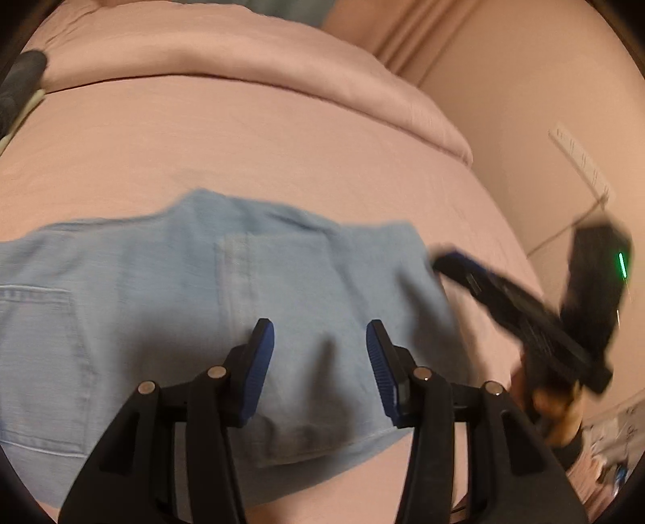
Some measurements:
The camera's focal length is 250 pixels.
| pixel <266, 183> depth from viewpoint | 8.7 in |
| the bed near <262, 145> z-depth | 9.9 in |
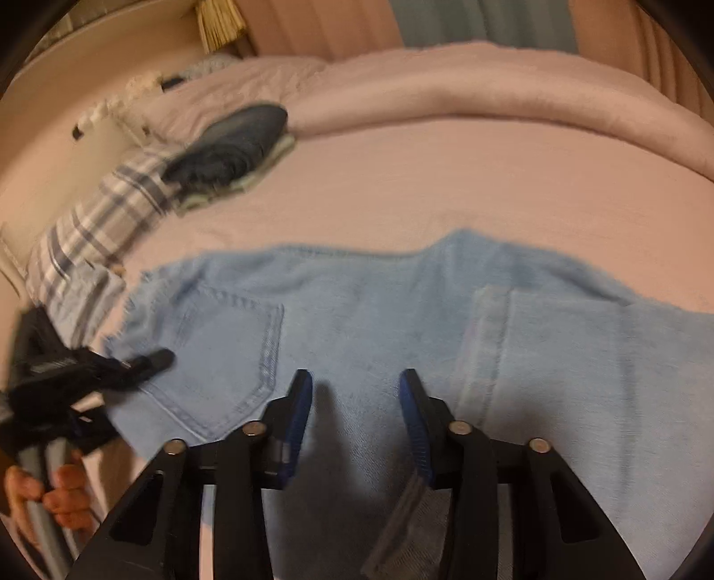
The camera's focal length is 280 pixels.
| the sheet near <446, 178> depth from viewpoint | 8.5 in |
| pixel <357, 93> z-depth | 14.8 in |
